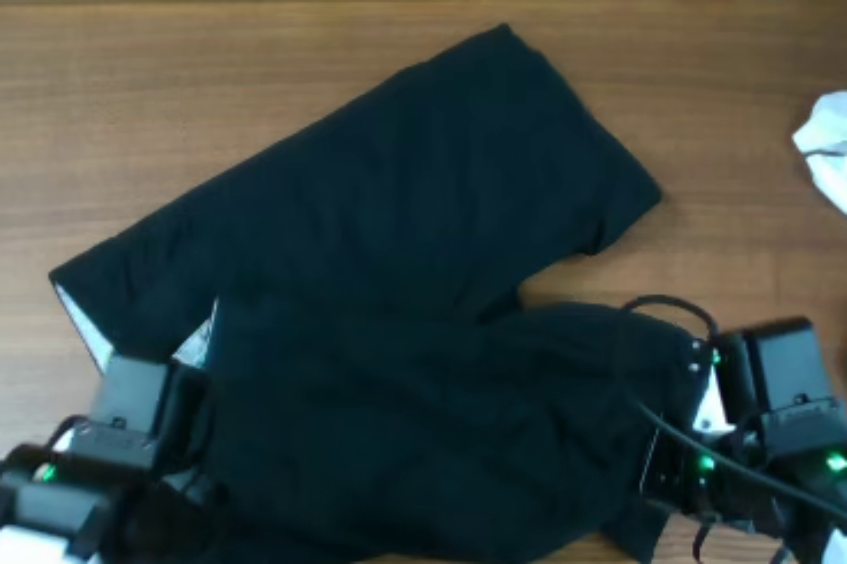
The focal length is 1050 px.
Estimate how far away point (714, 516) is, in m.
0.740
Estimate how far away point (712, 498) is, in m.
0.693
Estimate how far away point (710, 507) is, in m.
0.709
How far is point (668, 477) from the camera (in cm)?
72.8
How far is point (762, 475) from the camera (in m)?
0.588
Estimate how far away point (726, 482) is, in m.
0.670
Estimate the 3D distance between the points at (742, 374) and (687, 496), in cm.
11.9
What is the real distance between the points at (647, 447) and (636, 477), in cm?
2.2
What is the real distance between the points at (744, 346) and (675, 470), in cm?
12.4
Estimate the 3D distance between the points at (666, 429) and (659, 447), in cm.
1.4
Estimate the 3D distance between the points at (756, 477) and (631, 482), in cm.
13.8
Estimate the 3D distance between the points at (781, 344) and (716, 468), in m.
0.103
